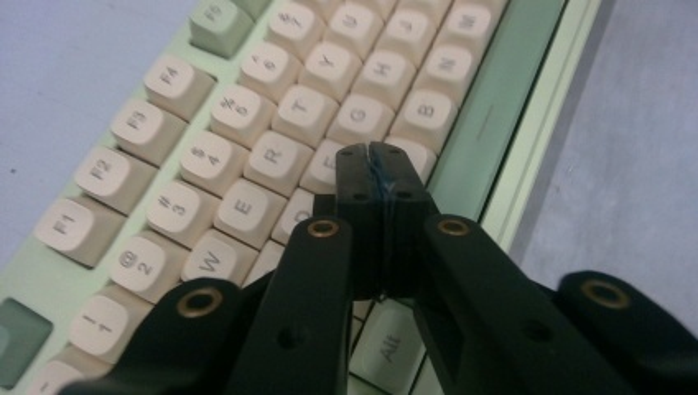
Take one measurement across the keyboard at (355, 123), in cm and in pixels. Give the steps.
Real span ≈ 18.5 cm
Opposite edges: (37, 226), (579, 52)
Span in pixels = √((579 − 37)² + (226 − 52)²) = 569 px
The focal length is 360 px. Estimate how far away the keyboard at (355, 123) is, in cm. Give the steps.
Distance = focal length × real span / span in pixels = 360 × 18.5 / 569 = 11.7 cm
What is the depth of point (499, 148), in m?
0.107
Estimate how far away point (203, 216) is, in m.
0.109
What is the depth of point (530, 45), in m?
0.117
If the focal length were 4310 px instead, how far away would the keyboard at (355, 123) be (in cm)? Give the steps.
Distance = focal length × real span / span in pixels = 4310 × 18.5 / 569 = 140.1 cm
